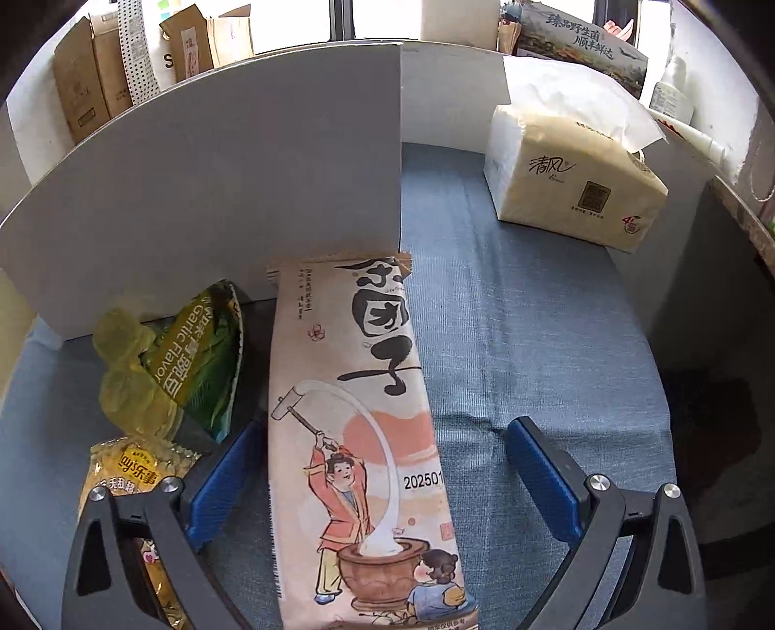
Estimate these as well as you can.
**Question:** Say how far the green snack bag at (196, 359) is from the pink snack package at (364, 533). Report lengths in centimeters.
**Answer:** About 8.8 centimetres

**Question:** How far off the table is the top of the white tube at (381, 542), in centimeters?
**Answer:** About 3.1 centimetres

